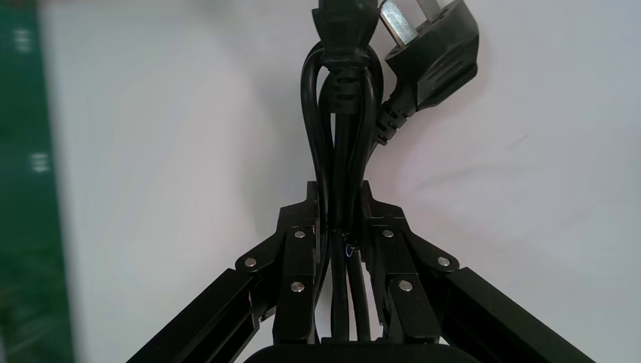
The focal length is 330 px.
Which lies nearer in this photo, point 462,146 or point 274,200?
point 462,146

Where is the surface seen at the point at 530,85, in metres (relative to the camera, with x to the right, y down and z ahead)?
(0.096, -0.046, 0.150)

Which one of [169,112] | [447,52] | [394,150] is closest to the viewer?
[447,52]

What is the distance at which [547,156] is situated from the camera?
6.02 inches

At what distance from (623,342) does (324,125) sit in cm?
17.7

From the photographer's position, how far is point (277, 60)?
202 millimetres

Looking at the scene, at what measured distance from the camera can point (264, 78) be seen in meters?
0.208

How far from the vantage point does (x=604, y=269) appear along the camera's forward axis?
0.154 metres

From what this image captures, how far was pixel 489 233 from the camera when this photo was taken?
6.75 inches

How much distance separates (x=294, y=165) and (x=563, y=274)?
15.8 cm

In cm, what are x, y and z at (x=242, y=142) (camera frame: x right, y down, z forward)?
(-5.4, -3.0, 22.6)

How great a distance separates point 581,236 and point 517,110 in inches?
2.65

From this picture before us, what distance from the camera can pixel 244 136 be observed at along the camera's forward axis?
8.84 inches

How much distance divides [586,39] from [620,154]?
0.169 feet

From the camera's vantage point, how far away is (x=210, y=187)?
0.248 metres

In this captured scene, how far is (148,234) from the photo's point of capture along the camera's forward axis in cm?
29.3

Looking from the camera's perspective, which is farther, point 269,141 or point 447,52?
point 269,141
